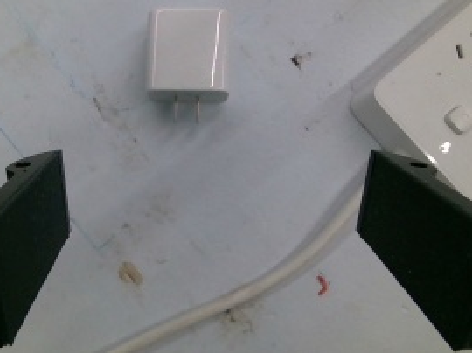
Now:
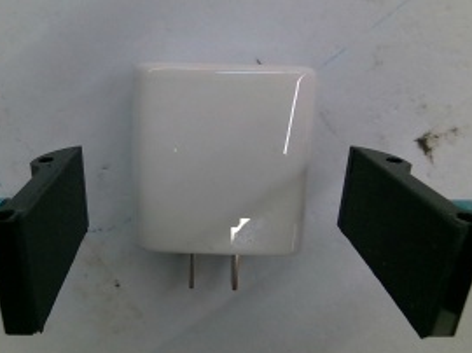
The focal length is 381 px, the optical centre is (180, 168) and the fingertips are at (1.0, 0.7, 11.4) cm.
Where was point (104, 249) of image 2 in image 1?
[128, 119]
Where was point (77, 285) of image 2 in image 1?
[112, 141]
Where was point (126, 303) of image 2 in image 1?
[140, 151]
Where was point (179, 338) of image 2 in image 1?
[170, 171]
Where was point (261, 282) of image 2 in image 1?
[215, 133]
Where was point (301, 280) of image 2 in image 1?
[238, 134]
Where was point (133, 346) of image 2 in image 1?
[143, 178]
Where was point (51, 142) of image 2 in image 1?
[104, 64]
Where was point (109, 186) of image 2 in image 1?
[133, 85]
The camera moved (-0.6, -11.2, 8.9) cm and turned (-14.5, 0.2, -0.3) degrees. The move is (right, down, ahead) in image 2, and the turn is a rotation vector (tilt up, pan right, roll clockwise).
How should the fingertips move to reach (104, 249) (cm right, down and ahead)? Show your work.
In image 1: (128, 119)
Lens distortion: small
With the camera's turn undone = (128, 119) rotated by (14.5, -0.2, 0.3) degrees = (124, 15)
Disparity in y = 15 − 249 = -234 px
Pixels from centre = 15 − 168 = -153 px
Depth = (focal length × move down − pixels from centre × move ahead) / disparity = (381 × (-11.2) − (-153) × 8.9) / (-234) = (-4267.2 − (-1361.7)) / (-234) = -2905.5 / (-234) = 12.4 cm
Right of the camera = (x − centre x) × depth / focal length = (104 − 180) × 12.4 / 381 = -2.5 cm
Down from the camera = (y − centre y) × depth / focal length = (249 − 168) × 12.4 / 381 = 2.6 cm
From the fingertips = (right, down, depth) − fingertips = (-2.5, 2.6, 12.4) − (1.0, 0.7, 11.4) = (-3.5, 1.9, 1.0) cm
Would closing now pinch that exact spot? no
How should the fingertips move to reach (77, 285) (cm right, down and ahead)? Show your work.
In image 1: (112, 141)
Lens distortion: small
With the camera's turn undone = (112, 141) rotated by (14.5, -0.2, 0.3) degrees = (107, 40)
Disparity in y = 40 − 285 = -245 px
Pixels from centre = 40 − 168 = -128 px
Depth = (focal length × move down − pixels from centre × move ahead) / disparity = (381 × (-11.2) − (-128) × 8.9) / (-245) = (-4267.2 − (-1139.2)) / (-245) = -3128 / (-245) = 12.8 cm
Right of the camera = (x − centre x) × depth / focal length = (77 − 180) × 12.8 / 381 = -3.5 cm
Down from the camera = (y − centre y) × depth / focal length = (285 − 168) × 12.8 / 381 = 3.9 cm
From the fingertips = (right, down, depth) − fingertips = (-3.5, 3.9, 12.8) − (1.0, 0.7, 11.4) = (-4.5, 3.2, 1.4) cm
Would closing now pinch that exact spot? no
